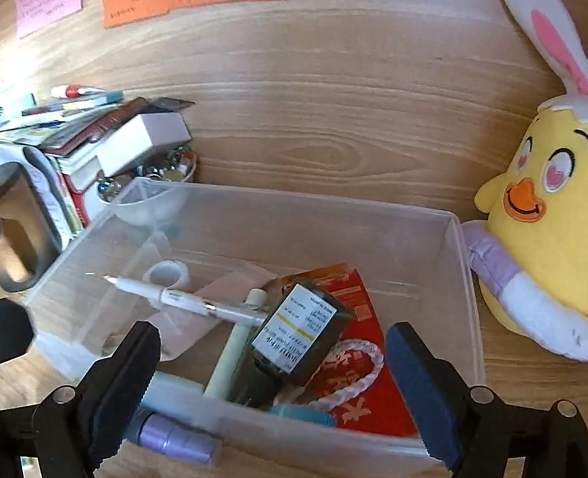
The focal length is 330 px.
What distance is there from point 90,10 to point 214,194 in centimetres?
27.6

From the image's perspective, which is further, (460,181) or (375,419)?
(460,181)

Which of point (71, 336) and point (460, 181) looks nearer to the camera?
point (71, 336)

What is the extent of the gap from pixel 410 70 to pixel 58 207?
0.364 m

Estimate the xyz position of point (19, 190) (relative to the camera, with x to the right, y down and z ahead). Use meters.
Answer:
(-0.253, -0.046, 0.227)

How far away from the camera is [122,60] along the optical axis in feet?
0.956

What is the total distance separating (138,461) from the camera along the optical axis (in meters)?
0.154

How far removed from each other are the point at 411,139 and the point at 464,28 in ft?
0.382

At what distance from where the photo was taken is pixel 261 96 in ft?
0.954

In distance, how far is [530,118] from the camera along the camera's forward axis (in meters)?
0.228

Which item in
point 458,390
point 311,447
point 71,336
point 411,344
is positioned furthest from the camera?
point 71,336

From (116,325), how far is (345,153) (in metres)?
0.255

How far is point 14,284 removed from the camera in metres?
0.243

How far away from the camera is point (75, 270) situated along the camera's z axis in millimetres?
194

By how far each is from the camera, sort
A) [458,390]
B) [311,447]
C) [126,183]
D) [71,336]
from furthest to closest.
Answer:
[126,183] → [71,336] → [311,447] → [458,390]

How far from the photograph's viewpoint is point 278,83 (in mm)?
280

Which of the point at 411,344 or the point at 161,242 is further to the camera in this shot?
the point at 161,242

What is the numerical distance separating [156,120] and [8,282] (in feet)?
0.739

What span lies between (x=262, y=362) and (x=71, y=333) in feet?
0.472

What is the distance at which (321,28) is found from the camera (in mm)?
237

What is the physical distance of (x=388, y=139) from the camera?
0.942 feet

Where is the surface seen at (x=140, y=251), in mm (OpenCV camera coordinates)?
(-134, 11, 270)

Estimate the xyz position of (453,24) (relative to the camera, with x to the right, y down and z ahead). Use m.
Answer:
(0.132, -0.172, 0.204)
